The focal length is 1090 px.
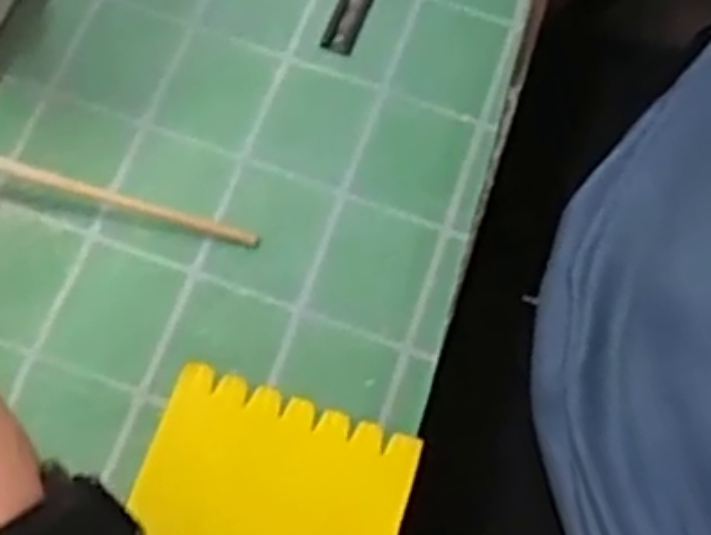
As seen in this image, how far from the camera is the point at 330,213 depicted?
1.273 feet

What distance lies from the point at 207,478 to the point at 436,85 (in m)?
0.175

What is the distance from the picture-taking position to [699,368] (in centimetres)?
37.0

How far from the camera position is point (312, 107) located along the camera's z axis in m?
0.403

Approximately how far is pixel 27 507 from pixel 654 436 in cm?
26.7

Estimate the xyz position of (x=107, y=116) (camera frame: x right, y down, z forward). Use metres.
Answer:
(-0.091, -0.055, 0.390)

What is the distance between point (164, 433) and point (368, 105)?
0.485 ft

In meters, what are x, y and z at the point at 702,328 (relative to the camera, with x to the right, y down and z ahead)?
(0.113, 0.020, 0.368)

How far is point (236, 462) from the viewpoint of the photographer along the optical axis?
0.332m

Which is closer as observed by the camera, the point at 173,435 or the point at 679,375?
the point at 173,435

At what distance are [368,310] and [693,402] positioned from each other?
11.3cm

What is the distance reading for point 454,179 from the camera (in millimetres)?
400

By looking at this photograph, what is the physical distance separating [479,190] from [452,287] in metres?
0.042

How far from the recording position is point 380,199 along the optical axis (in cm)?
39.3

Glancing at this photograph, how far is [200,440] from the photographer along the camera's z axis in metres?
0.333

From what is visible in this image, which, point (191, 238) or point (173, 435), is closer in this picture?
point (173, 435)

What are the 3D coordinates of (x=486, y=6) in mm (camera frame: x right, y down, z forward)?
(51, -102, 432)

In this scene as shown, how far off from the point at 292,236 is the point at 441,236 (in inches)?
2.08

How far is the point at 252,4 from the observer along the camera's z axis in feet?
1.380

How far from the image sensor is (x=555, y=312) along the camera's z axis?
463mm

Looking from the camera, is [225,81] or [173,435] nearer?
[173,435]
